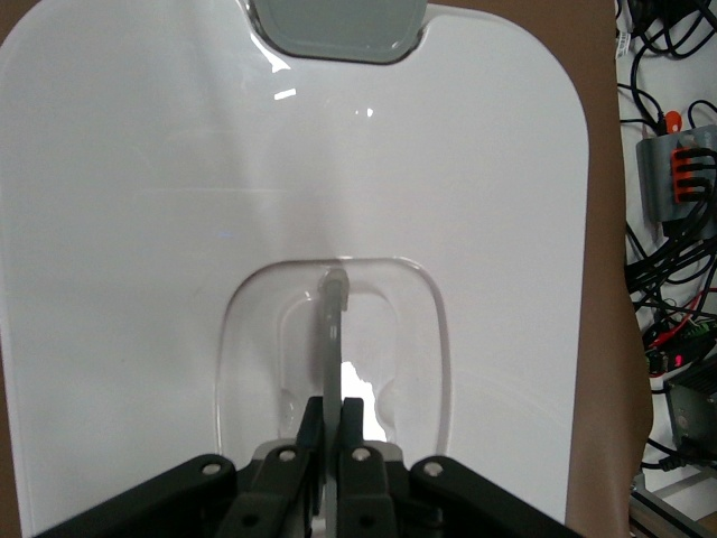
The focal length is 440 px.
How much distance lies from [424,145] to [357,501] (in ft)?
0.424

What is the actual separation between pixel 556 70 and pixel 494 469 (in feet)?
0.578

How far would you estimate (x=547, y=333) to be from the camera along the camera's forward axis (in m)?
0.194

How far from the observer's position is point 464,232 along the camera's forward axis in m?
0.179

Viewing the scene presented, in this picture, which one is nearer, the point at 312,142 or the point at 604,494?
the point at 312,142

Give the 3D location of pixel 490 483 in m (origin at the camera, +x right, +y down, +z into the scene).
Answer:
(0.030, 0.050, 0.102)

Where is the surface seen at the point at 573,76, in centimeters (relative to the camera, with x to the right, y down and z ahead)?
(21.5, -20.0, 43.8)

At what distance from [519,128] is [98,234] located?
166mm

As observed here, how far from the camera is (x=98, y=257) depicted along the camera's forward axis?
151 millimetres

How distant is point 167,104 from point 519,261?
0.150m

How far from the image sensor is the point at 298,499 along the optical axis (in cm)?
10.3

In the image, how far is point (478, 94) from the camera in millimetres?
173

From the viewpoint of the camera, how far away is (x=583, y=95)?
44.5cm

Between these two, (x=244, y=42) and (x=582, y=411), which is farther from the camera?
(x=582, y=411)

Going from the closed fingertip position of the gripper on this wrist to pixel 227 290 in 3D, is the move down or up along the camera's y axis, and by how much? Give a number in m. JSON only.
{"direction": "up", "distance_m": 0.056}

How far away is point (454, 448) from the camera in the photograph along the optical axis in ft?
0.629

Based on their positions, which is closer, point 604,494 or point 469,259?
point 469,259

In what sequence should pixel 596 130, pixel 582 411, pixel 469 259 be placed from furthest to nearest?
pixel 582 411 > pixel 596 130 > pixel 469 259

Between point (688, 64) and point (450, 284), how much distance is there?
0.515 meters

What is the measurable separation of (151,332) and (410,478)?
10.6 centimetres

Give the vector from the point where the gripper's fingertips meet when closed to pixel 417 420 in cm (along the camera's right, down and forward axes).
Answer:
(3.4, 0.1, 2.1)

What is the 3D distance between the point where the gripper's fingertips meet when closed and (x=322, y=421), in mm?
23

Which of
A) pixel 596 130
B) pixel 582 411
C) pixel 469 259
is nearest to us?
pixel 469 259

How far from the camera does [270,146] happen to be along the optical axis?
0.519ft

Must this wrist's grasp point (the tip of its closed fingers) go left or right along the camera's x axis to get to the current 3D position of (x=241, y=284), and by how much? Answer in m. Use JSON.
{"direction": "left", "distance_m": 0.035}

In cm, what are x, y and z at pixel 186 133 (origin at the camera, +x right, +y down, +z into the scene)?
(-6.2, -4.9, 15.2)

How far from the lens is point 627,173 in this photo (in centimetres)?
49.0
